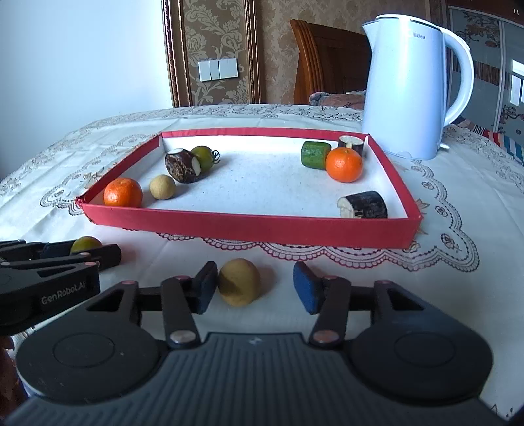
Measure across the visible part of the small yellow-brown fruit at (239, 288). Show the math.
Actual size ≈ 3.2 cm
Edges: (239, 258), (239, 307)
Size in pixels = 307 − 258 = 49 px
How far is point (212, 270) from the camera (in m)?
0.130
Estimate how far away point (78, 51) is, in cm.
69.7
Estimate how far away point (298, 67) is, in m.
1.139
